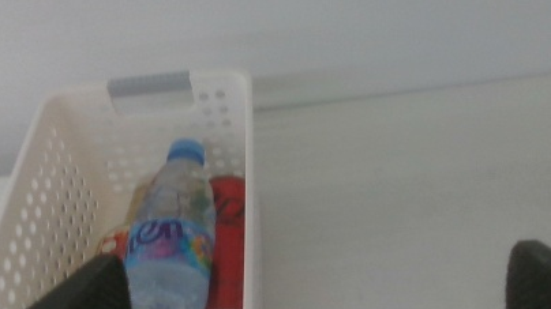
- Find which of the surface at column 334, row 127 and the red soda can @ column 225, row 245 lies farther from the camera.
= surface at column 334, row 127
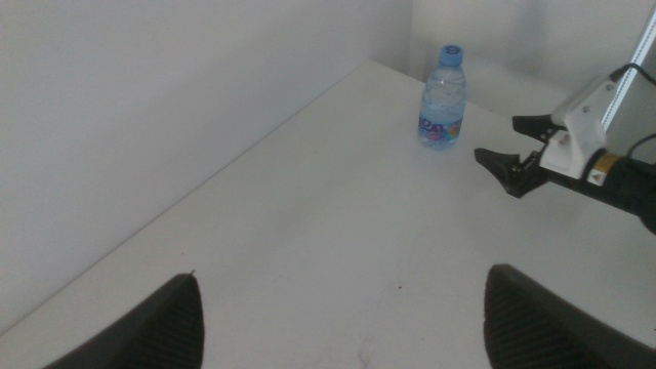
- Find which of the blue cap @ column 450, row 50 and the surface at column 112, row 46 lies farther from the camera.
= blue cap @ column 450, row 50
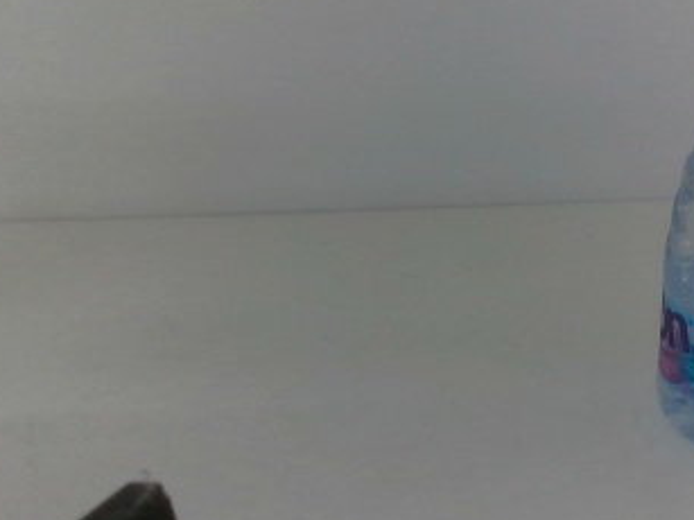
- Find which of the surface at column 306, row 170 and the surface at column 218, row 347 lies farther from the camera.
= surface at column 306, row 170
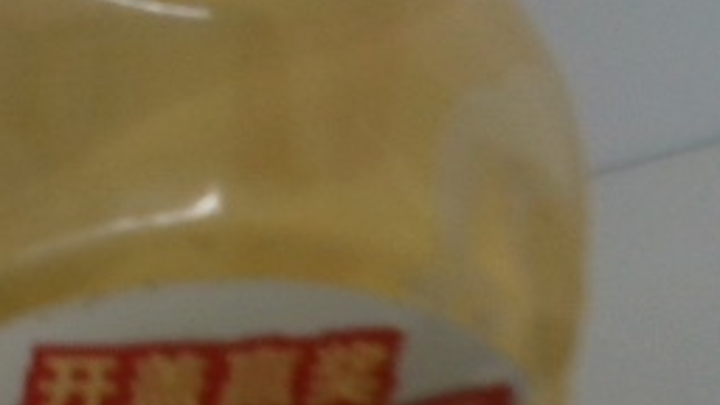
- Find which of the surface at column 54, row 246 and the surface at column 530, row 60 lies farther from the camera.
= surface at column 530, row 60
